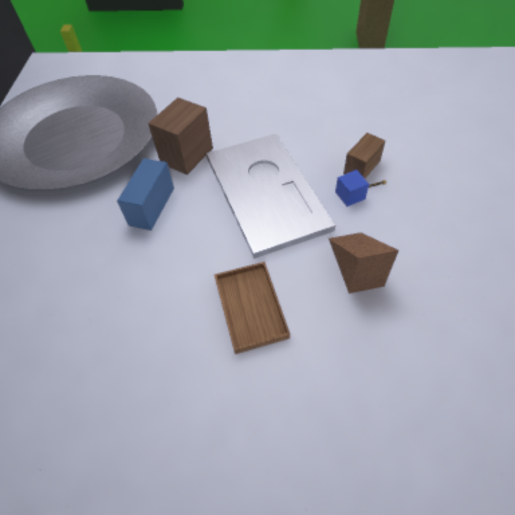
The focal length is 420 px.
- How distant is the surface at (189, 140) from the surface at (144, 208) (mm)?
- roughly 115 millimetres
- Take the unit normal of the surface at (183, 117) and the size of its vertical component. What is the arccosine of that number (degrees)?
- roughly 1°
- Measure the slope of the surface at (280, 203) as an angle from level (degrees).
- roughly 1°
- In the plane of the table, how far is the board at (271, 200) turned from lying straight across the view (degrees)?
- roughly 69°
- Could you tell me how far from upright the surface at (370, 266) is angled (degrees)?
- roughly 0°
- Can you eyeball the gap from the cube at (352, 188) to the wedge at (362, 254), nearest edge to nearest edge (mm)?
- roughly 41 millimetres
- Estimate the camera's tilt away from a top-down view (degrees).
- roughly 35°
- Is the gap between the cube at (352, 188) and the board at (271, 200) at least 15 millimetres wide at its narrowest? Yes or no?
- yes
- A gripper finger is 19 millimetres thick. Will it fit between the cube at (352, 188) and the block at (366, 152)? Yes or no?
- no
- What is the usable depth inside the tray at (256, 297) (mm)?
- roughly 8 millimetres
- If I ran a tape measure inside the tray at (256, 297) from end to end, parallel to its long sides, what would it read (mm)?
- roughly 86 millimetres
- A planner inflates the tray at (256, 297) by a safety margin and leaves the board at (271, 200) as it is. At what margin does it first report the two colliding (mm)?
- roughly 14 millimetres
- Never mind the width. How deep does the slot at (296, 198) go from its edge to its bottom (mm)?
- roughly 3 millimetres
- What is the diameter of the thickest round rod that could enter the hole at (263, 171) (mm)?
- roughly 40 millimetres
